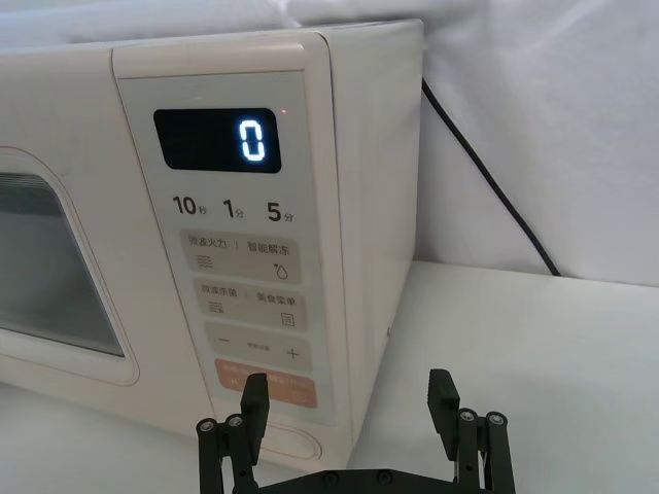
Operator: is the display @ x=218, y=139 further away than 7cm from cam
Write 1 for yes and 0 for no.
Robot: 1
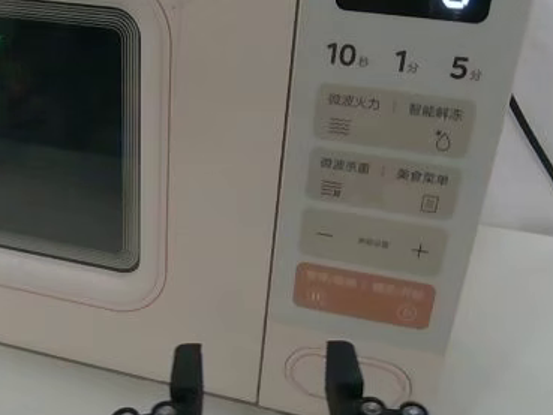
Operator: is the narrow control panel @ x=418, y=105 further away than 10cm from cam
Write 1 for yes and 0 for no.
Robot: 1
